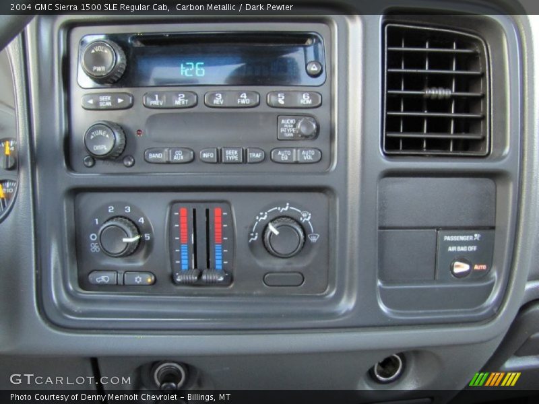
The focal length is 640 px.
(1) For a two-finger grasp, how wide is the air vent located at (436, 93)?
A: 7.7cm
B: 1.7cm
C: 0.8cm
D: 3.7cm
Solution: A
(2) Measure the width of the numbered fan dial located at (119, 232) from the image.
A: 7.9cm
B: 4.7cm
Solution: B
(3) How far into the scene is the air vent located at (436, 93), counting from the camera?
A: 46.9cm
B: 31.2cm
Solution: A
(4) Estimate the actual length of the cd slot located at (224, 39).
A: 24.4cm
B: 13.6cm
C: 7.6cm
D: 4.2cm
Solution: B
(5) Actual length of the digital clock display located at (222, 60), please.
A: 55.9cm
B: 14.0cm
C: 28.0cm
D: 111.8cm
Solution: B
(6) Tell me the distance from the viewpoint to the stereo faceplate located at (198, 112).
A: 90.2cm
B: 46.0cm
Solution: B
